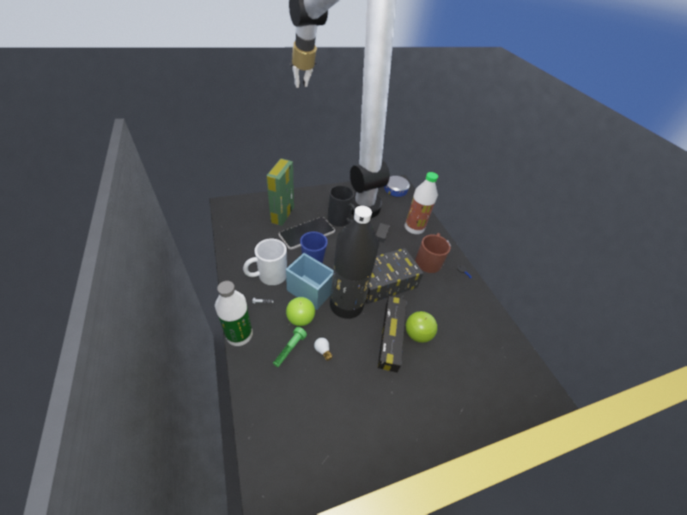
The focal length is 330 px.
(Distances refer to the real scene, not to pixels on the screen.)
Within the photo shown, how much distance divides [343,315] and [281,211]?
0.372 metres

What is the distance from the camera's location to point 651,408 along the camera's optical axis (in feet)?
0.847

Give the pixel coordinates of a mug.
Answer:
(340, 207)

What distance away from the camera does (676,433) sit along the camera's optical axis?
157.7 centimetres

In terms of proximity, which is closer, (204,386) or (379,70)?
(379,70)

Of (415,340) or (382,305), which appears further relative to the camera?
(382,305)

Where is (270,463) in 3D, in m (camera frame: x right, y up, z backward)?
(-0.134, -0.376, -0.606)

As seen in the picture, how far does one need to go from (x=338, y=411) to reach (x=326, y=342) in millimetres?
143

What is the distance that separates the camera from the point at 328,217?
3.429 feet

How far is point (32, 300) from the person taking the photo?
1.722 m

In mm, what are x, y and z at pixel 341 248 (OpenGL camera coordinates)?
(-4, 18, -658)

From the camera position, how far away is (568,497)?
136.1cm

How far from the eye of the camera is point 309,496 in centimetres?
57.8

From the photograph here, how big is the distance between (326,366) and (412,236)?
1.661 ft

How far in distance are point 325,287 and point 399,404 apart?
306 mm

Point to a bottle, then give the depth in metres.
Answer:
(422, 205), 0.970 metres

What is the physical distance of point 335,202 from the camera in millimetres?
978

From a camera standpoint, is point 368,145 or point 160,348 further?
point 368,145

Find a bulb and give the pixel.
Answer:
(323, 348)

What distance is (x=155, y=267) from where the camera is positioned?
2.860 feet
